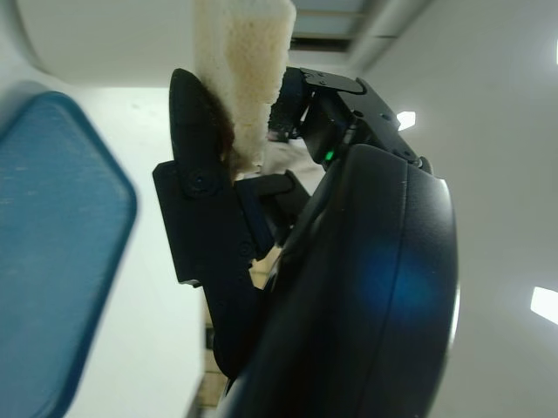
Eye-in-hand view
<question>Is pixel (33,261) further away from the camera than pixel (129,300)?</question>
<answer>No.</answer>
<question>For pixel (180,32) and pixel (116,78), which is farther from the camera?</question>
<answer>Pixel (116,78).</answer>
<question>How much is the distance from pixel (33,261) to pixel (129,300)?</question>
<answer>6.5 inches.</answer>
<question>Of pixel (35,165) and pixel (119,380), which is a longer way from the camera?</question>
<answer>Pixel (119,380).</answer>
